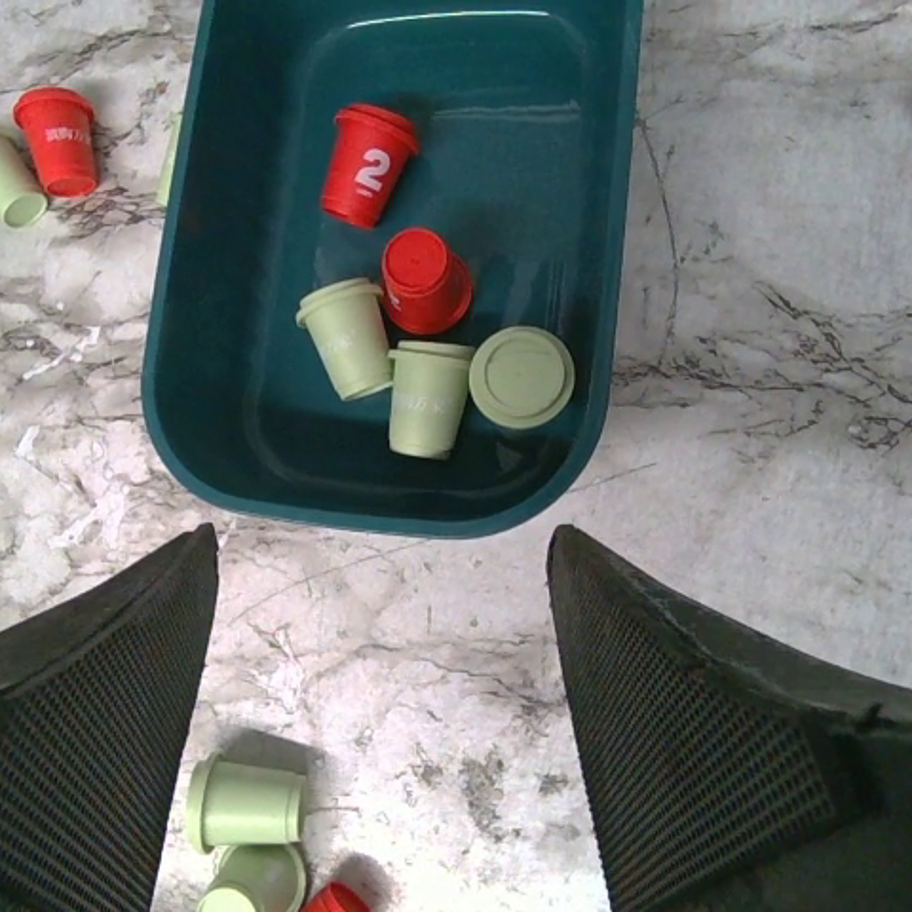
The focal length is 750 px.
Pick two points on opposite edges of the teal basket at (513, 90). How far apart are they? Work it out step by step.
Real span ≈ 16.2 cm
Edges: (165, 236), (617, 276)
Apparent span = √((617 - 165)² + (276 - 236)²) = 454 px
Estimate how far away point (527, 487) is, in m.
0.289
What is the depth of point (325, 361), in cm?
29.2
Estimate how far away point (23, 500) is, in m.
0.354
